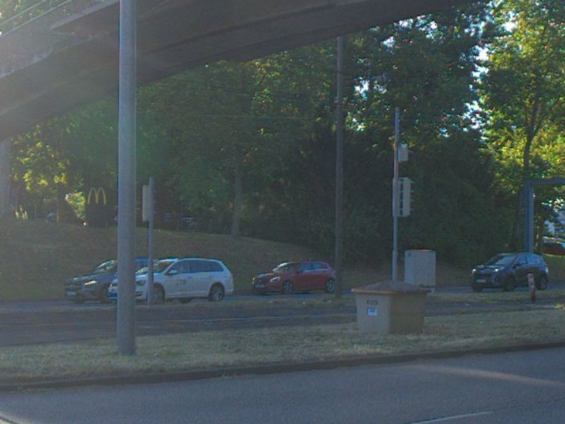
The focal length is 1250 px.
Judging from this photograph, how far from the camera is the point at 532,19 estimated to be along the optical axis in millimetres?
78149

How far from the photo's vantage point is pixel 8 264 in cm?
5539

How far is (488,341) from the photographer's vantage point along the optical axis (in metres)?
20.2

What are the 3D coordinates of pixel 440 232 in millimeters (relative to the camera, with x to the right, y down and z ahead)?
(9245, 1127, 72627)

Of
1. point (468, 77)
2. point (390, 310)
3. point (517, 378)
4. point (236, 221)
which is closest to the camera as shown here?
point (517, 378)

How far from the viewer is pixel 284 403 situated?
12.9 metres

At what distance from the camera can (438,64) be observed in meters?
67.5

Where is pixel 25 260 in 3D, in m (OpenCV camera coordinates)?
(-11.48, 2.06, 56.07)

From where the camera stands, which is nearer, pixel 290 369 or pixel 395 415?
pixel 395 415

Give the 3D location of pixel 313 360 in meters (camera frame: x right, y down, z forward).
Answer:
(0.41, 1.90, 16.65)

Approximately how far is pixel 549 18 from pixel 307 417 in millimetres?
68570

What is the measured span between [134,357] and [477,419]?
512cm

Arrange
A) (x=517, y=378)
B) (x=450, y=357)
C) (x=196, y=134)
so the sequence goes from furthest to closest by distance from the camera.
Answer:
(x=196, y=134), (x=450, y=357), (x=517, y=378)

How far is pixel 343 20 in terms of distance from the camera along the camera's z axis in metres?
24.9

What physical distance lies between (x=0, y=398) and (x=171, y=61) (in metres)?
19.7

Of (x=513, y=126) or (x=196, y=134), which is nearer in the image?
(x=196, y=134)

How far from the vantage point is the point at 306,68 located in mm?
63574

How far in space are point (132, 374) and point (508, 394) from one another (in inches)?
171

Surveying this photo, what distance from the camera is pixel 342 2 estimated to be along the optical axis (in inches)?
916

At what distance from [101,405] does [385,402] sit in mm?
2976

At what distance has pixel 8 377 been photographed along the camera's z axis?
44.9 ft

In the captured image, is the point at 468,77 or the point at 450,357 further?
the point at 468,77

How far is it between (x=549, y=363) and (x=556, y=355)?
1466 millimetres
